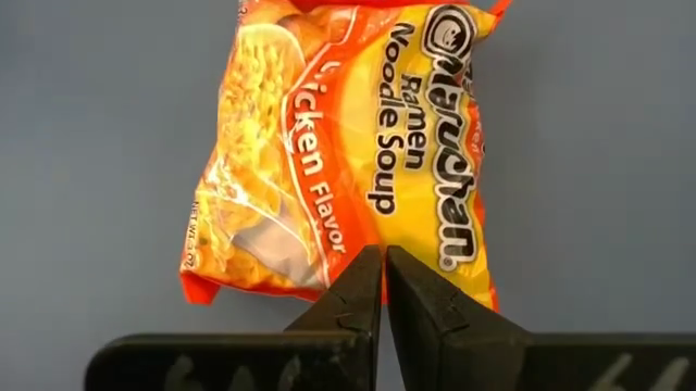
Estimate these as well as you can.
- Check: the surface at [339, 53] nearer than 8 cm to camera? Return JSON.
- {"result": false}
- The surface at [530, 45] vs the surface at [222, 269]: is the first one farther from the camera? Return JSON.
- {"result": true}
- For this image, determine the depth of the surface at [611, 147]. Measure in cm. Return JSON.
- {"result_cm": 15.0}
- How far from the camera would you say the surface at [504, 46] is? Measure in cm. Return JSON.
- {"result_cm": 16.1}
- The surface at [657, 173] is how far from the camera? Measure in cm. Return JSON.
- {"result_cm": 14.7}
